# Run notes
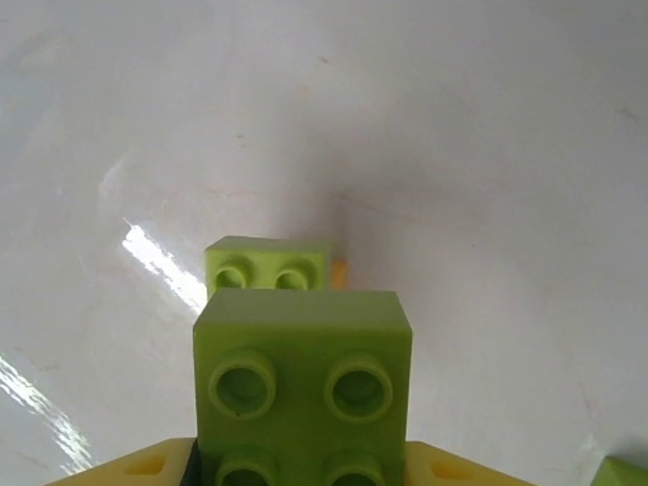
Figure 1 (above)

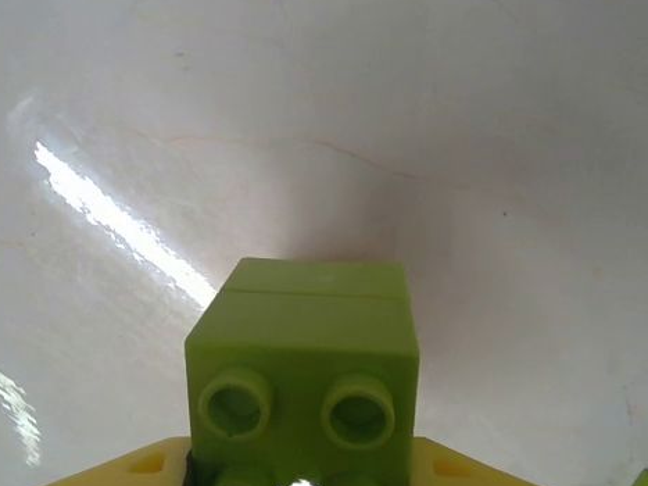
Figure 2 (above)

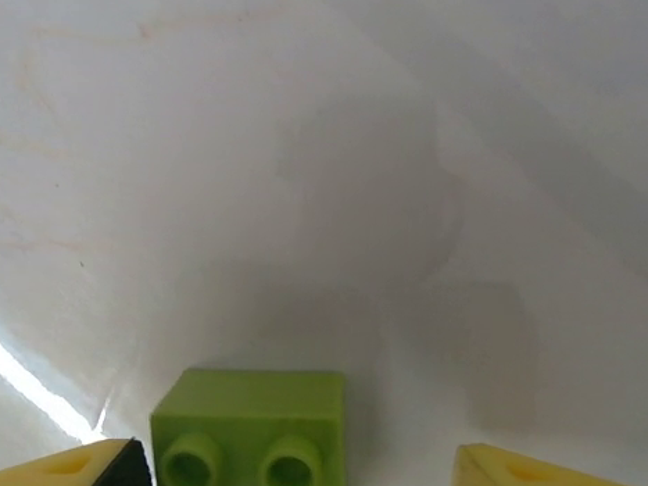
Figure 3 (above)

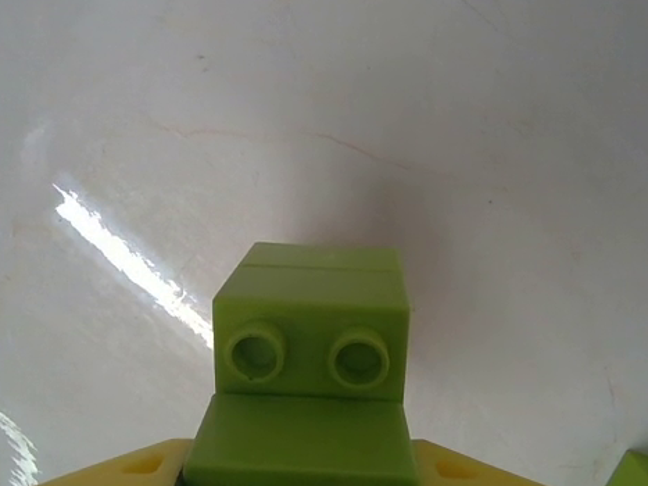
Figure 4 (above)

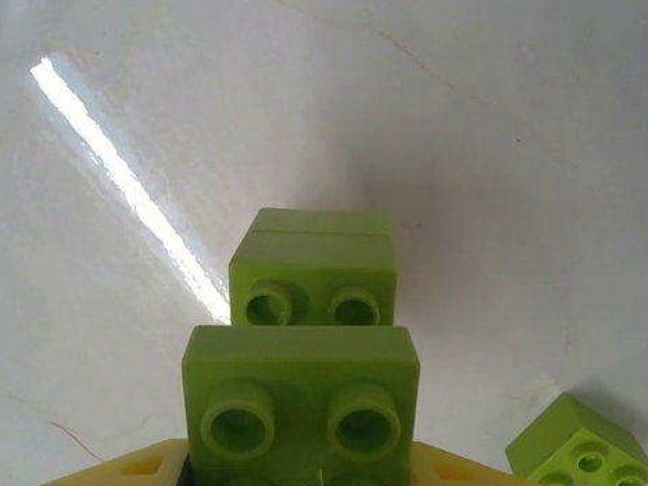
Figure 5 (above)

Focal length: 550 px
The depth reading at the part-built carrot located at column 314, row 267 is 0.101 metres.
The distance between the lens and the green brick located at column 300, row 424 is 0.076 metres.
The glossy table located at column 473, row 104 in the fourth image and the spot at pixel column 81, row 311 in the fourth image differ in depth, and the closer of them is the glossy table located at column 473, row 104 in the fourth image.
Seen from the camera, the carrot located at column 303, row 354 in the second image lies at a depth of 0.077 metres.
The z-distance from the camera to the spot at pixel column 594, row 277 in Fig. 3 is 0.101 metres.
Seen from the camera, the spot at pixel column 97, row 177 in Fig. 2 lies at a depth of 0.143 metres.
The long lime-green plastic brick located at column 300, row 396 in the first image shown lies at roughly 0.081 metres from the camera.
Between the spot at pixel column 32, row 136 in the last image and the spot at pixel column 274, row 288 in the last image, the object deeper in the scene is the spot at pixel column 32, row 136 in the last image.
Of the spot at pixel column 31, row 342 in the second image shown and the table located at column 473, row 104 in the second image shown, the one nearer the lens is the table located at column 473, row 104 in the second image shown.
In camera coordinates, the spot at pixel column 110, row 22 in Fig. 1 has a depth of 0.194 metres.
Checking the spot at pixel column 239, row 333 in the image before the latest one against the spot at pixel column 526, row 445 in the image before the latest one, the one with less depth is the spot at pixel column 239, row 333 in the image before the latest one.
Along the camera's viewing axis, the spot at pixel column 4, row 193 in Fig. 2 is 0.146 metres out.
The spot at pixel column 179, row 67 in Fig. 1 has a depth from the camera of 0.193 metres.
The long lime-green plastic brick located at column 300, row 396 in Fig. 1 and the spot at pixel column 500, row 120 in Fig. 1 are 0.131 metres apart.
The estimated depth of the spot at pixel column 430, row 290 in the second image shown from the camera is 0.147 metres.
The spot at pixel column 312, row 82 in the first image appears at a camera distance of 0.186 metres.
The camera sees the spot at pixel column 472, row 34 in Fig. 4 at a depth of 0.144 metres.
